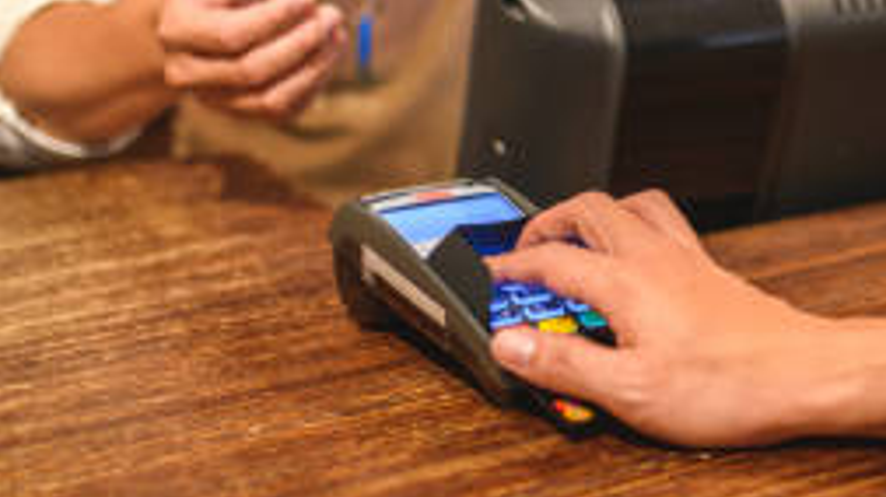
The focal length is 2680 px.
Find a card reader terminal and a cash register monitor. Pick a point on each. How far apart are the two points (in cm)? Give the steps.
Card reader terminal: at (457, 285), depth ≈ 125.7 cm
Cash register monitor: at (761, 68), depth ≈ 139.7 cm
Offset in the image plane ≈ 17.6 cm
Depth offset = 139.7 − 125.7 = 14.0 cm
Total distance = √(offset in the image plane² + depth offset²) = √(17.6² + 14.0²) = 22.5 cm
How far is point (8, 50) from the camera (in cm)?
180.9
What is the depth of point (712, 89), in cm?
139.1
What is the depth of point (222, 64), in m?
1.55
